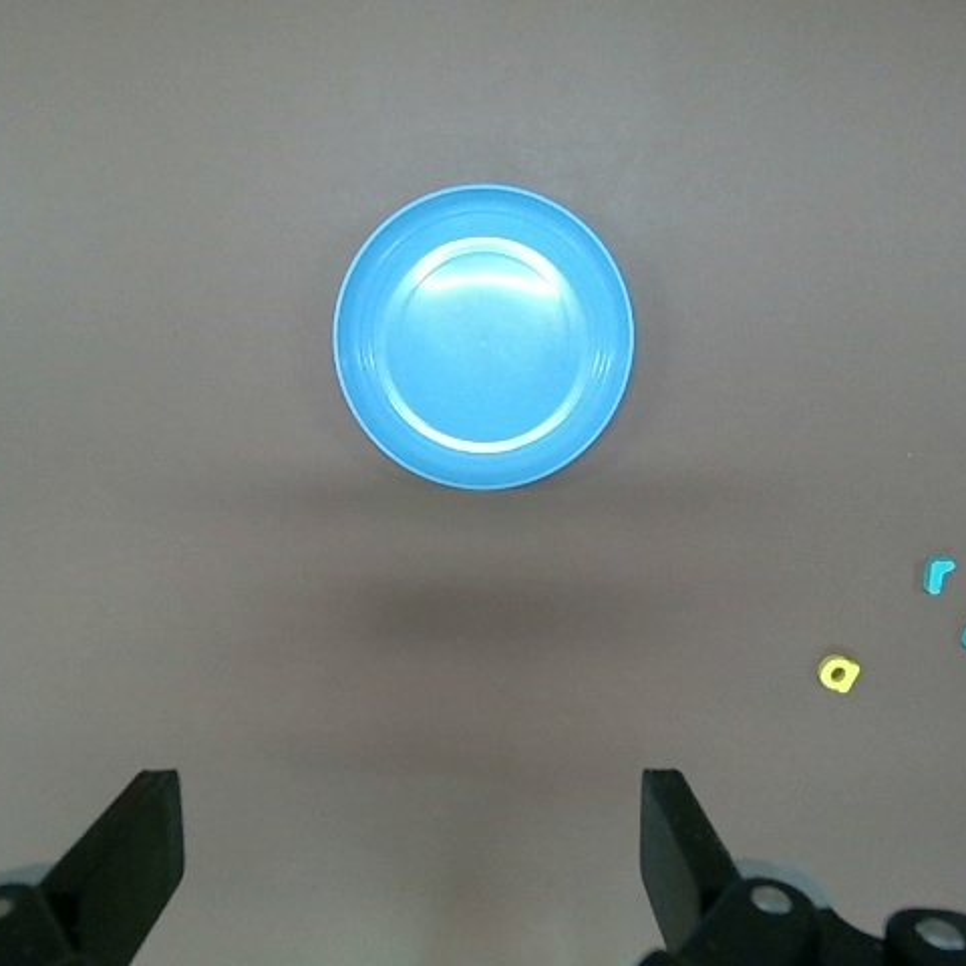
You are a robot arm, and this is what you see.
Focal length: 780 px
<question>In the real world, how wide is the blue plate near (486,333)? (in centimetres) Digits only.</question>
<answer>19.8</answer>
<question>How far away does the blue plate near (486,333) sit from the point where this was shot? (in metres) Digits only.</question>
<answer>0.532</answer>
